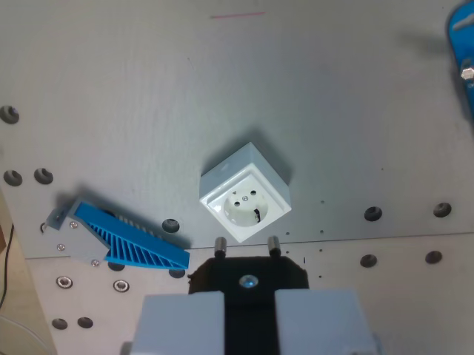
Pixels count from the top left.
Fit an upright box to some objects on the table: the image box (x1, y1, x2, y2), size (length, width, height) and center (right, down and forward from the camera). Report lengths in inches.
1. white power socket: [200, 143, 291, 243], [2.5, 2.4, 2.0], [0.3, 0.4, 16.5] in
2. blue ribbed plastic part: [74, 203, 190, 270], [4.7, 1.4, 1.4], [-4.3, 2.6, 18.1] in

